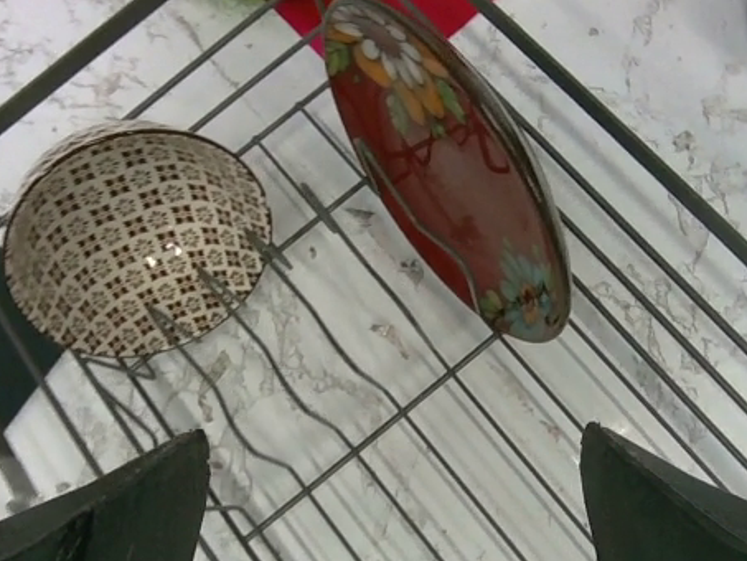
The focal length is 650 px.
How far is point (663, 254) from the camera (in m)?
0.334
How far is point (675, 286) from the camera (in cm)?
33.1
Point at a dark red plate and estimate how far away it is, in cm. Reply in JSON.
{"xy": [441, 147], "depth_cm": 24.3}
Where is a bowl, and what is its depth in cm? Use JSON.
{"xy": [136, 207], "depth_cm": 30.1}
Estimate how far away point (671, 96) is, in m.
0.349
